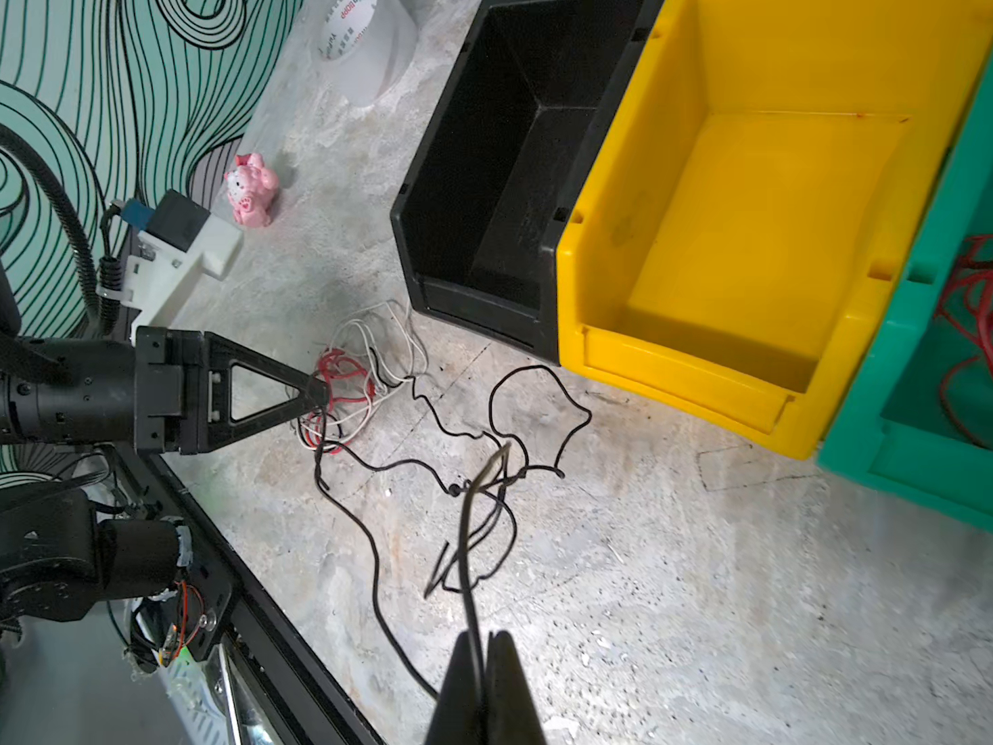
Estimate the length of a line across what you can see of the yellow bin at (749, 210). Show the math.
Actual size ≈ 12.3 cm
Edge pixels: (617, 113), (914, 232)
Size in the image = √((914 - 617)² + (232 - 113)²) = 320 px
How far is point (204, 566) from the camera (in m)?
0.401
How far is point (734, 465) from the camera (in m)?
0.225
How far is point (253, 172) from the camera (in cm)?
47.1
